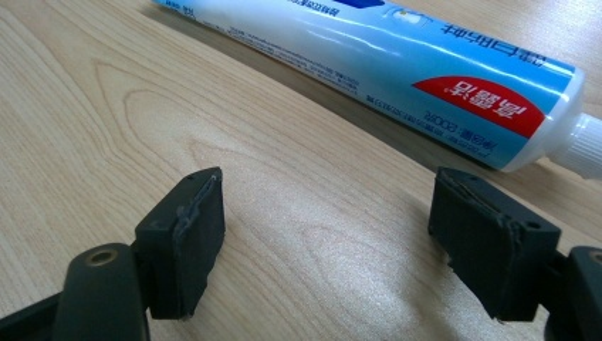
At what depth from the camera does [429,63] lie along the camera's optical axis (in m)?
0.101

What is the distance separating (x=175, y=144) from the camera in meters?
0.125

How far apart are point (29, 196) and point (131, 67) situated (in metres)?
0.071

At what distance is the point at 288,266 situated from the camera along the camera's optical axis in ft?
0.329

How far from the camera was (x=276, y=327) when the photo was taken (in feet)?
0.300

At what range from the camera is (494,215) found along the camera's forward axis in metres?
0.065

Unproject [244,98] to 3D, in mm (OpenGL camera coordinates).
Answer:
(-24, 31, -136)

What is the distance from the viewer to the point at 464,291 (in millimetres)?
96

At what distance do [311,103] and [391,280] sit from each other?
0.255ft

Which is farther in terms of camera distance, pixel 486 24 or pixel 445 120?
pixel 486 24

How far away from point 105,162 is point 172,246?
3.18 inches

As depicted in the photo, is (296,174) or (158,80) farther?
(158,80)

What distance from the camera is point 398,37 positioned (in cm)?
10.5

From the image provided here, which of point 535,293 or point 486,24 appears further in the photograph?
point 486,24

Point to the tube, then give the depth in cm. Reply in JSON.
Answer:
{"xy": [398, 64], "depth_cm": 10.5}

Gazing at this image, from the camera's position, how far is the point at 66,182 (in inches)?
4.59

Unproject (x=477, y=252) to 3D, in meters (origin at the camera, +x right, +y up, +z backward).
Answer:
(0.041, -0.019, -0.070)
